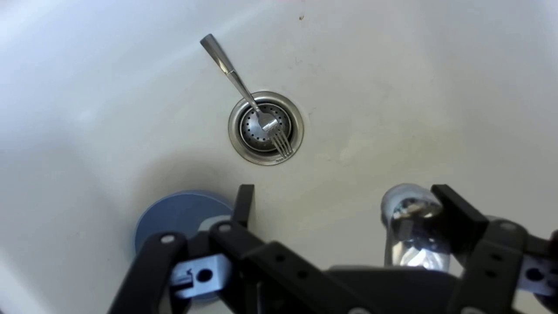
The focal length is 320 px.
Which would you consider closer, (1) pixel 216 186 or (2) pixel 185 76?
(2) pixel 185 76

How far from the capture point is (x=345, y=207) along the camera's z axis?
502mm

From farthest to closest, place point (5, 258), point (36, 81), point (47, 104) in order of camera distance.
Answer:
point (47, 104) → point (36, 81) → point (5, 258)

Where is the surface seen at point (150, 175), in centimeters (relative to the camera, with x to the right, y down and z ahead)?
(-20.4, 2.7, 49.9)

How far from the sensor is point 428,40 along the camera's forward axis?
0.430 metres

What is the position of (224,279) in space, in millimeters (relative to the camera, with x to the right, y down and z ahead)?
(-21, 44, 117)

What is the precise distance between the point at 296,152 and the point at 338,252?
172 mm

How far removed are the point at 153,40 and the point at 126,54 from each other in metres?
0.042

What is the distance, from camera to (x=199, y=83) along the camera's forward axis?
0.463 m

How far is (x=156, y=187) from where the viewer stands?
0.504 meters

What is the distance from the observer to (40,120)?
420 mm

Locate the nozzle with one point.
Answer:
(416, 235)

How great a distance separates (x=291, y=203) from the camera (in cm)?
51.1

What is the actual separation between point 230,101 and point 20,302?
1.110 feet

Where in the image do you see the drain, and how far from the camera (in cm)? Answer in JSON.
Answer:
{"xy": [233, 126], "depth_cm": 48.5}

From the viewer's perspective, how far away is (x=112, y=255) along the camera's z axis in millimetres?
452

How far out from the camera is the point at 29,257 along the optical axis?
35.5 centimetres

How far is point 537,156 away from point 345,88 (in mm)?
263

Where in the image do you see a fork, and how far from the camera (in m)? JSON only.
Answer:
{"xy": [222, 59], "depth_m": 0.451}

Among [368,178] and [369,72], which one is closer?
[369,72]
